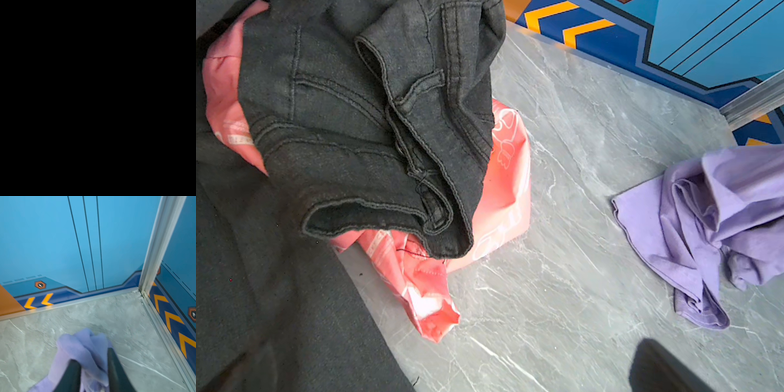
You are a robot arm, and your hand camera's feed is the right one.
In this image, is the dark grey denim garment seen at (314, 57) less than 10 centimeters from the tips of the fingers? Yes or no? no
